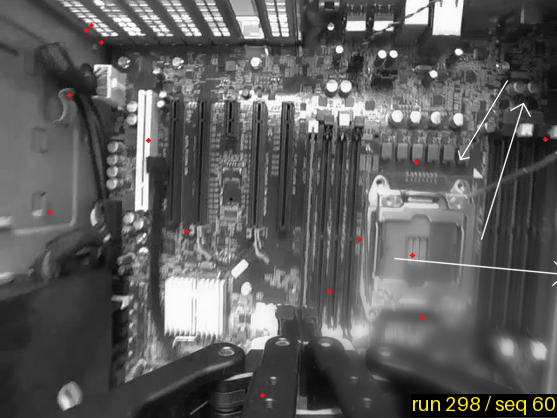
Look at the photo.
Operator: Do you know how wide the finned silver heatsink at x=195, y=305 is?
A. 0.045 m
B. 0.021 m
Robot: A. 0.045 m
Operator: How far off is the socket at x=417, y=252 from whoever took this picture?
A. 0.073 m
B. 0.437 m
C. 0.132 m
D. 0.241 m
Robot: D. 0.241 m
